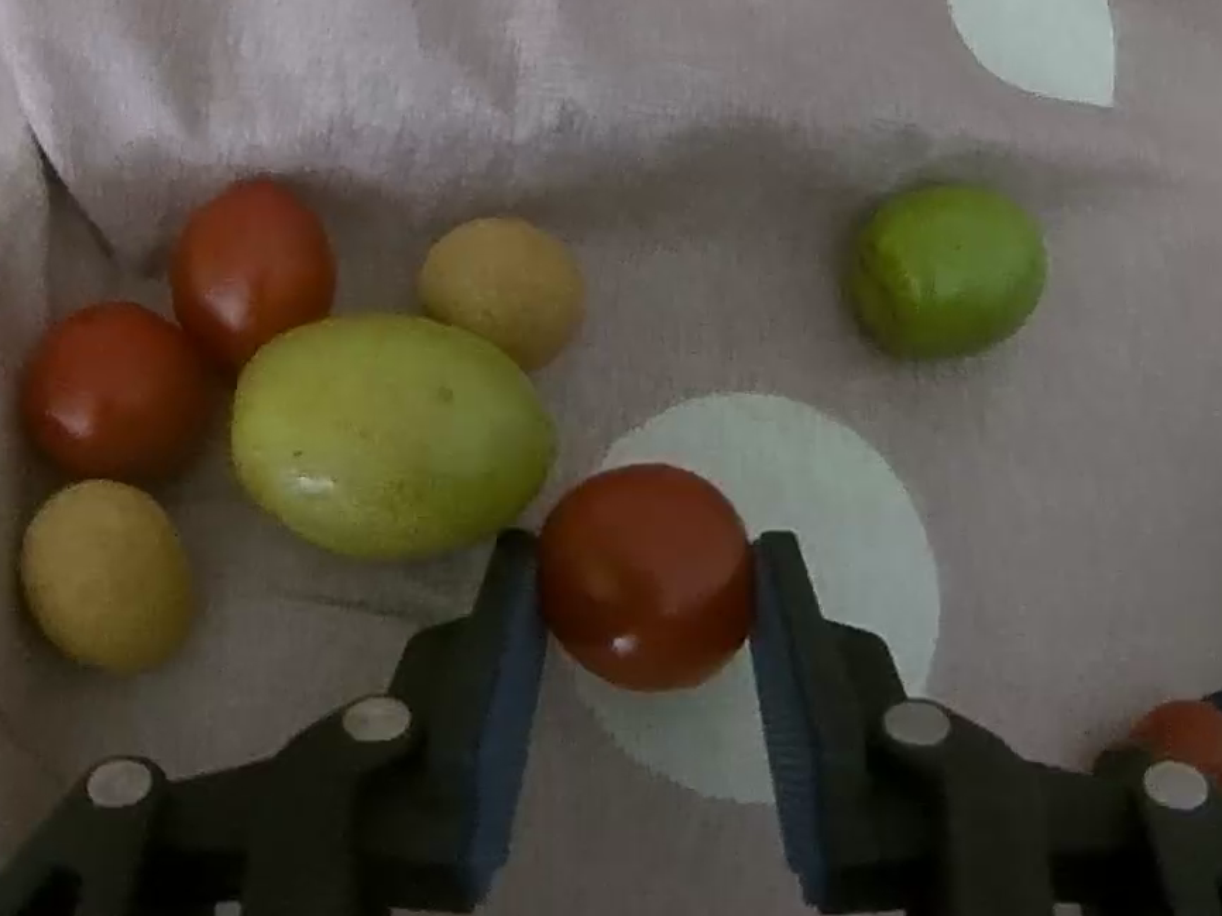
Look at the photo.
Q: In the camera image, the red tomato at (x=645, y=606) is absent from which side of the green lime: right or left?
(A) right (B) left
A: A
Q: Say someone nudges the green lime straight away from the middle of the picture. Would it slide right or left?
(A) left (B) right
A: B
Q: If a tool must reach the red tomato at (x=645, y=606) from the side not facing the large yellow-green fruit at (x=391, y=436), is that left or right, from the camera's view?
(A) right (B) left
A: A
